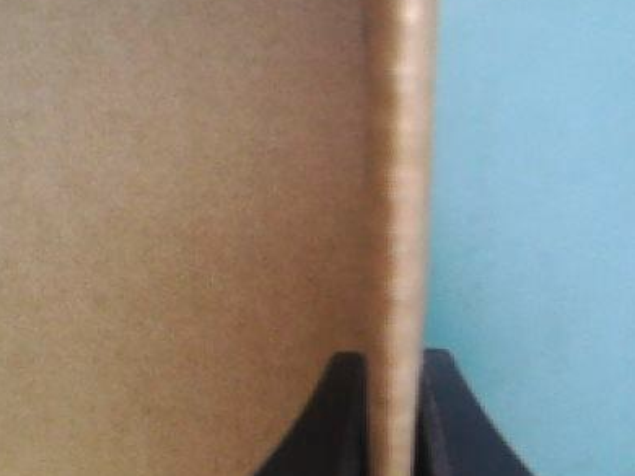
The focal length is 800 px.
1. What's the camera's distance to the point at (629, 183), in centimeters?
27.5 cm.
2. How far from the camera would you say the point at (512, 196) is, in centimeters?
27.7 cm.
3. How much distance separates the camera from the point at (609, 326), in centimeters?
27.3 cm.
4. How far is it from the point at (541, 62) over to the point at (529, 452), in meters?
0.135 m.
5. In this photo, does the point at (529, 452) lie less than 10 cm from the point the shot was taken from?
Nope.
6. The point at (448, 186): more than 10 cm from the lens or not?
Yep.
